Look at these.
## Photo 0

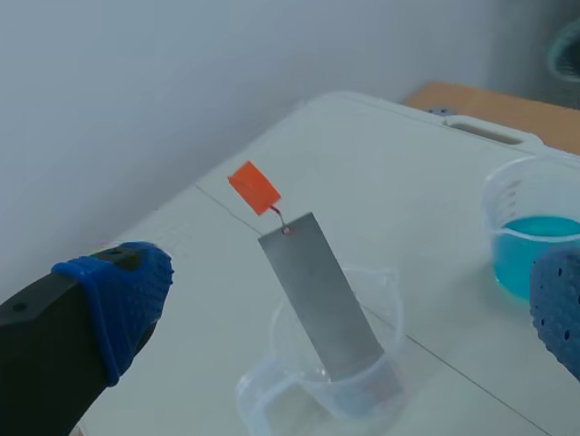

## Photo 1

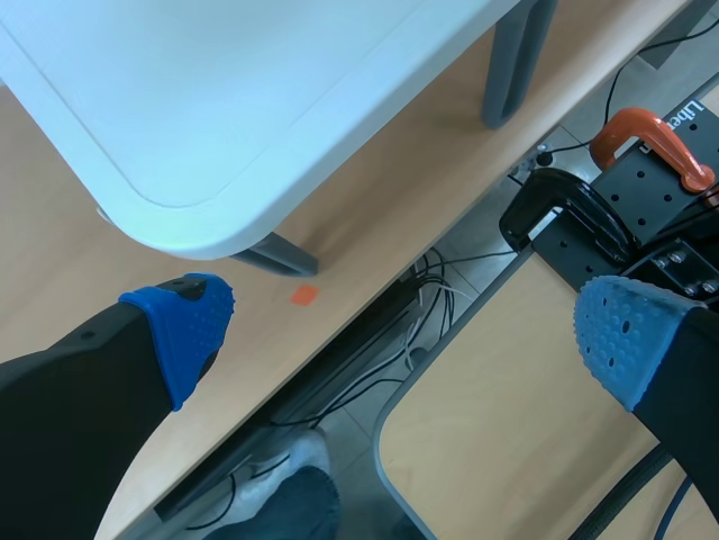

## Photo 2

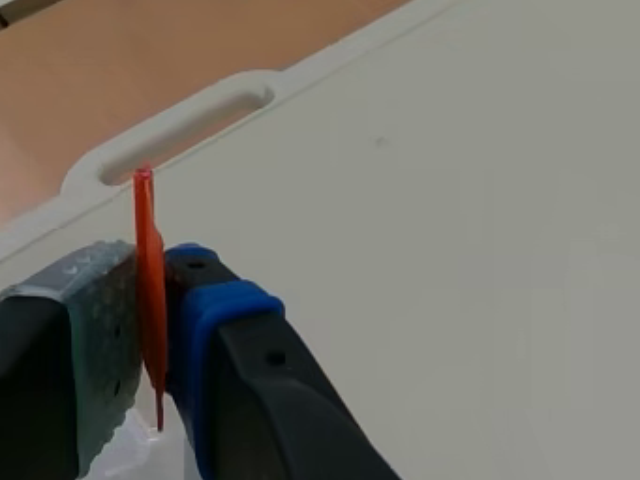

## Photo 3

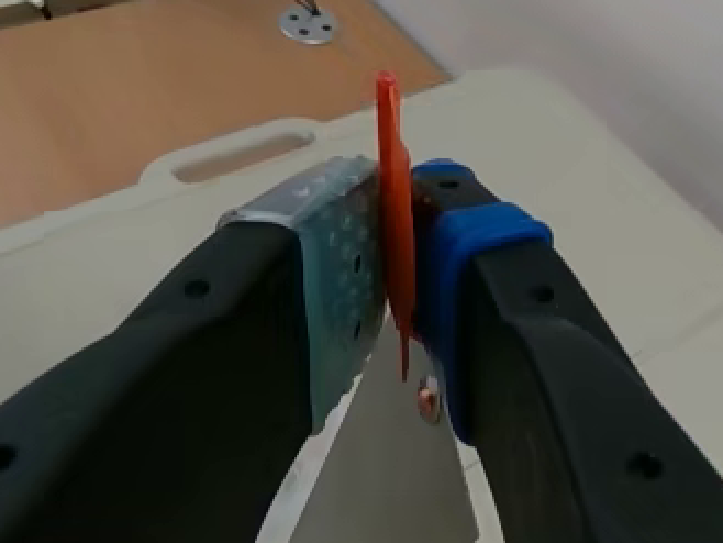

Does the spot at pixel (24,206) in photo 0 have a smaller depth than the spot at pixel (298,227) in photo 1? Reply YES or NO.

NO.

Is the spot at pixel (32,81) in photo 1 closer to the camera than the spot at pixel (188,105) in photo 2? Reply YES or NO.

YES.

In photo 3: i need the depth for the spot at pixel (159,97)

37.2in.

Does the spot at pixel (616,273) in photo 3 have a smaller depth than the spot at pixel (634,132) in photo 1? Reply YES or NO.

NO.

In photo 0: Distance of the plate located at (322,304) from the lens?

13.1in.

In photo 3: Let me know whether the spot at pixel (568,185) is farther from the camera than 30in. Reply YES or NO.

NO.

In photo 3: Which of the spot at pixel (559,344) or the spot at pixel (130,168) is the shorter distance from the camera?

The spot at pixel (559,344).

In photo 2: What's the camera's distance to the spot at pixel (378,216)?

13.6in.

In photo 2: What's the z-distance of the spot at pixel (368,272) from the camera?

12.9in.

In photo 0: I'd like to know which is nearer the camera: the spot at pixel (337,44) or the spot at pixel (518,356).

The spot at pixel (518,356).

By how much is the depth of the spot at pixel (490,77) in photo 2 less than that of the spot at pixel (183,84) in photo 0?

12.6in.

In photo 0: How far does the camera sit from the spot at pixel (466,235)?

17.2in.

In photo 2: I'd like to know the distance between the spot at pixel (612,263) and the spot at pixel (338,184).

4.8in.

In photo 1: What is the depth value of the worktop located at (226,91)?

9.0in.

